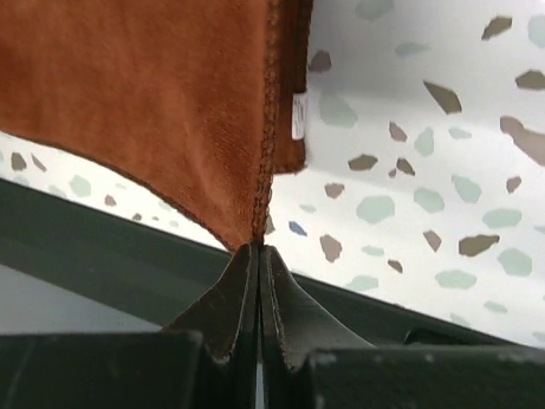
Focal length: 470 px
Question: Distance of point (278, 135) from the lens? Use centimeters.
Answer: 21.1 centimeters.

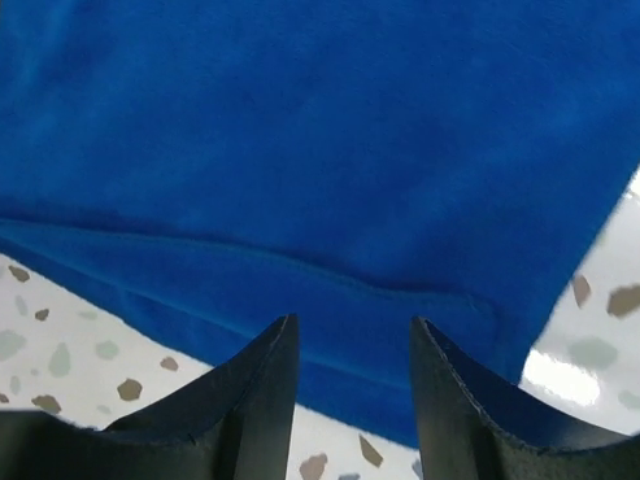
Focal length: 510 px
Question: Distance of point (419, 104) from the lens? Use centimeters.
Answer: 20.9 centimeters.

